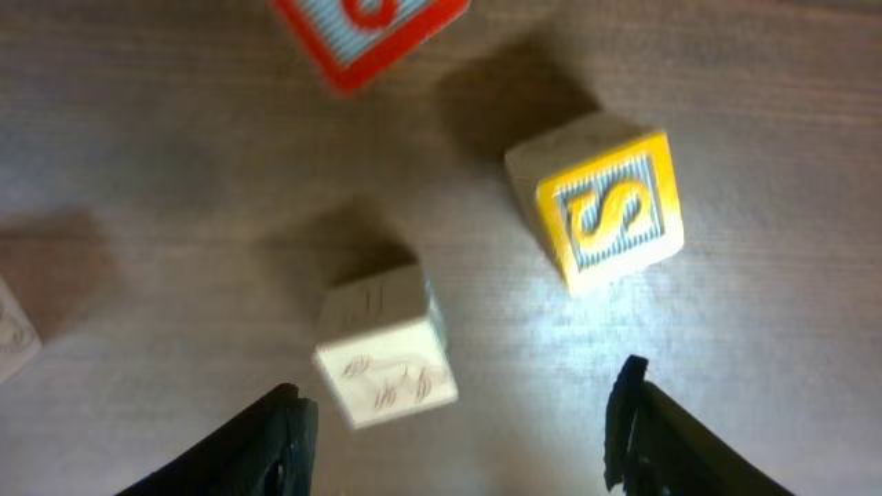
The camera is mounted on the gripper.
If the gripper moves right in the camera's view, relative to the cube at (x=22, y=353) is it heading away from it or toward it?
away from it

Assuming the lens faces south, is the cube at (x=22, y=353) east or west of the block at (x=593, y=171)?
east

